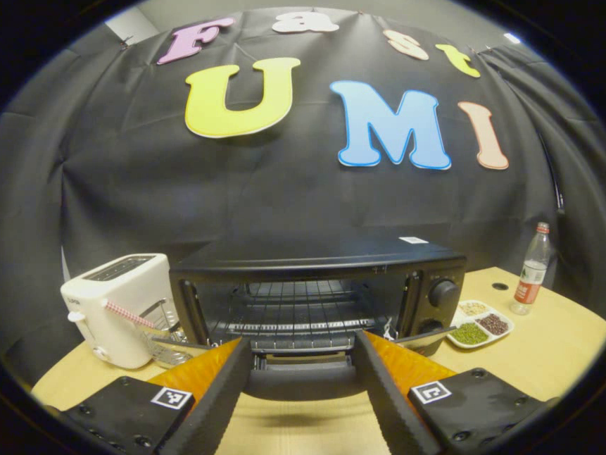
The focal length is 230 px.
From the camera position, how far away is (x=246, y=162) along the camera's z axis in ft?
1.711

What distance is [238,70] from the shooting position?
505 millimetres

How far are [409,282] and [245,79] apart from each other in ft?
2.255

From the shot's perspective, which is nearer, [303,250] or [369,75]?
[303,250]

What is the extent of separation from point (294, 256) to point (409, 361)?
0.551 ft

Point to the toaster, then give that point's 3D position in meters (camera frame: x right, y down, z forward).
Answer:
(115, 306), at (-0.254, 0.117, 0.208)

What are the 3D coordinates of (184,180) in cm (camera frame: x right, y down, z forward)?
(-30.2, -14.1, 51.2)

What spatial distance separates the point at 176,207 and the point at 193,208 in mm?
53

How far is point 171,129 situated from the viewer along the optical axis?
494mm

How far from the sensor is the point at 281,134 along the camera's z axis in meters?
0.524

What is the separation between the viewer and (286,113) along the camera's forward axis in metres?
0.511

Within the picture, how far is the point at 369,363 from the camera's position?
10.0 cm

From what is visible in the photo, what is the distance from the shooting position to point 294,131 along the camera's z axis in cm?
52.5

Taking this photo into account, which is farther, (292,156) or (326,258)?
(292,156)

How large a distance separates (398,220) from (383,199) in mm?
70

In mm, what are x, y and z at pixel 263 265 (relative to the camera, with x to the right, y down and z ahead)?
(-38, 41, 210)

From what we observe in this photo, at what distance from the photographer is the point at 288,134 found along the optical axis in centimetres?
52.5

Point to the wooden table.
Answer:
(548,348)

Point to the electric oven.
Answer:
[317,291]

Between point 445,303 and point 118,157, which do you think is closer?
point 445,303

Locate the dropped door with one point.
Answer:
(302,376)
